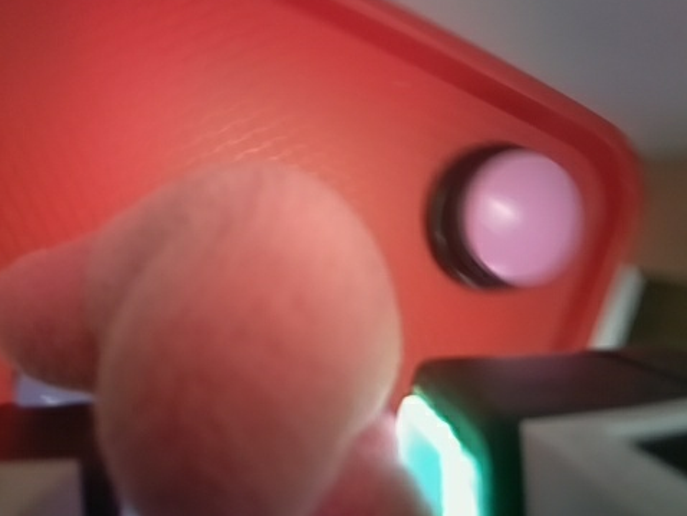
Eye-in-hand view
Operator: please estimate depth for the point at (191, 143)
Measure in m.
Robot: That's 0.232 m.
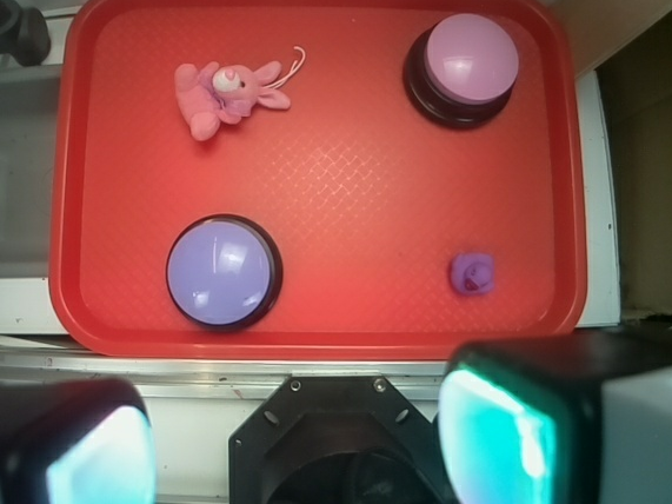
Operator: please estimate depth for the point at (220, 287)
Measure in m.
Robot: That's 0.259 m.
